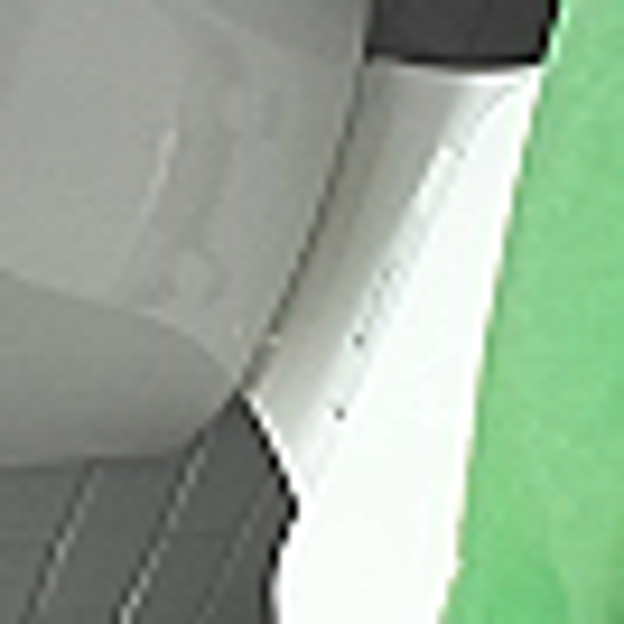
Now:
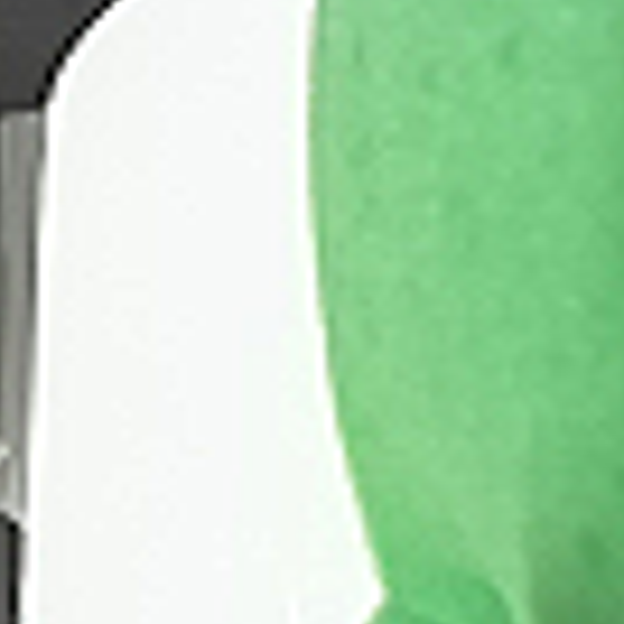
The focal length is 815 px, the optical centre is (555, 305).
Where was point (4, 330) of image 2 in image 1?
[310, 252]
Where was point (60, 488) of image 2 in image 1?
[353, 441]
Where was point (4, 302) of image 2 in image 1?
[318, 227]
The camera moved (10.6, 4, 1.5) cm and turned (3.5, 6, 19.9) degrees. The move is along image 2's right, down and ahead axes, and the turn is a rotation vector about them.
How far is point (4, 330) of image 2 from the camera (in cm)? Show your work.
Match in image 1: (310, 252)
Lens distortion: small
With the camera's turn undone = (310, 252) rotated by (-3.5, -6, -19.9) degrees = (220, 405)
Parallax in x = 220 - 4 = 216 px
Pixels from centre = 220 - 555 = -335 px
Depth = (focal length * move right - pixels from centre * move ahead) / parallax = (815 * 10.6 - (-335) * 1.5) / 216 = (8639 - (-502.5)) / 216 = 9141.5 / 216 = 42.3 cm
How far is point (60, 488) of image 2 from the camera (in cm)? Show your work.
Match in image 1: (353, 441)
Lens distortion: small
With the camera's turn undone = (353, 441) rotated by (-3.5, -6, -19.9) degrees = (328, 575)
Parallax in x = 328 - 60 = 268 px
Pixels from centre = 328 - 555 = -227 px
Depth = (focal length * move right - pixels from centre * move ahead) / parallax = (815 * 10.6 - (-227) * 1.5) / 268 = (8639 - (-340.5)) / 268 = 8979.5 / 268 = 33.5 cm
